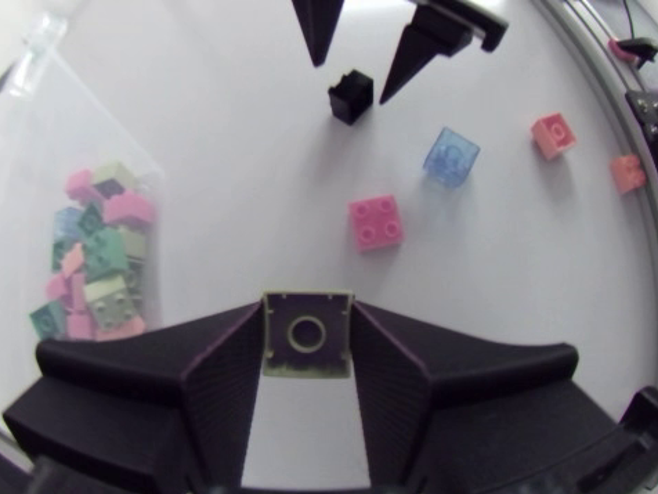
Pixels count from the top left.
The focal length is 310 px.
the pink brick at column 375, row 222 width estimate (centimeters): 3.2
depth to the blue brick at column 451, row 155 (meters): 0.199
